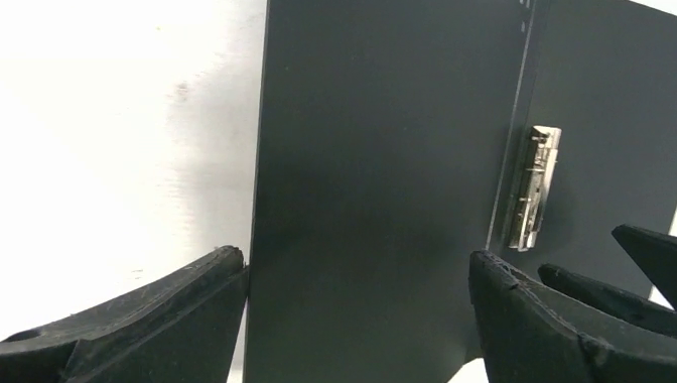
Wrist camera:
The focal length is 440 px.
**Depth-wise, how much farther is point (28, 56) than point (616, 324)? A rough figure will do.**
128 mm

**Tell me the distance from the camera to point (495, 291). A rough figure will do.**
115 mm

**Which object lies further away from the lens, point (8, 8) or point (509, 72)?**
point (509, 72)

**Say the depth of point (234, 90). A rough figure will do.**
242 mm

